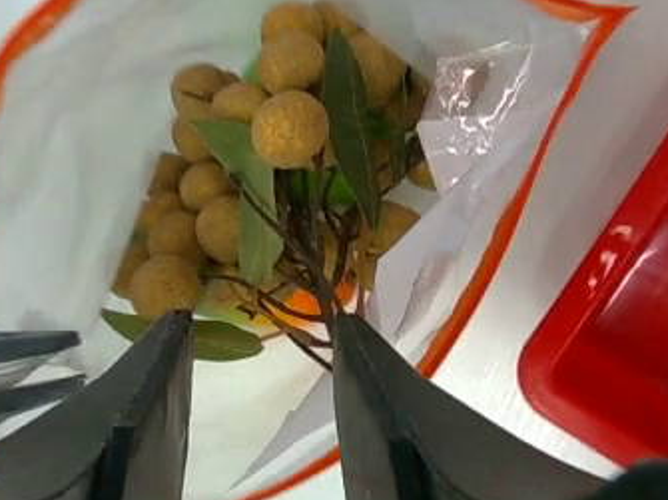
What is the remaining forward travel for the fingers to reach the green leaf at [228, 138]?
~95 mm

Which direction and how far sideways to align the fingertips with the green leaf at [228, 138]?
left: 10 mm

